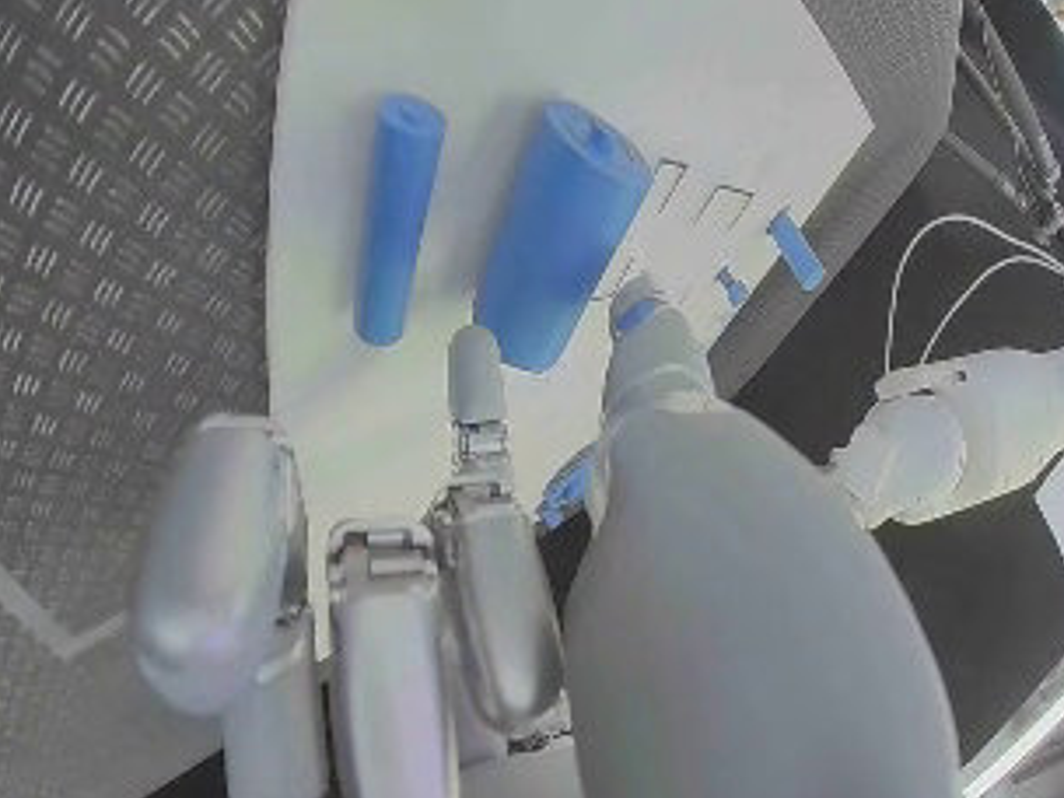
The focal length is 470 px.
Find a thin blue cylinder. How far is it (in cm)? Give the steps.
Position in the image: (400, 211)
Opposite edges: (378, 345), (413, 99)
Size in the image = √((413 - 378)² + (345 - 99)²) = 248 px
Physical size ≈ 4.9 cm
Depth = focal length × physical size / size in the image = 470 × 4.9 / 248 = 9.3 cm
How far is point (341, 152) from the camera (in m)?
0.083
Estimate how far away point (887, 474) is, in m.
0.341
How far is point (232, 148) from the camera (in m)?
0.069
